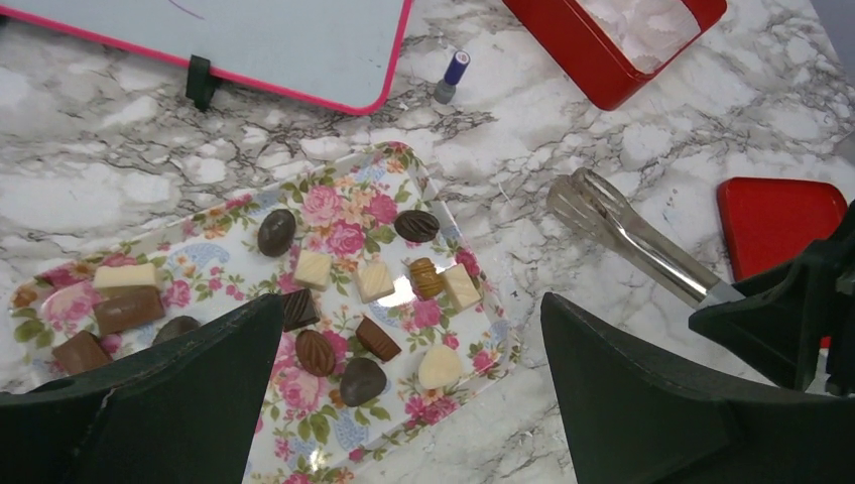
Prompt: Suppose a camera move to centre the red box seen at column 557, row 20 is too small. Which side of centre will the red box seen at column 557, row 20 still be on, right or left?
Response: right

Prompt: Would tapping the red box seen at column 557, row 20 from the right move it closer to the middle of the image?
Response: yes

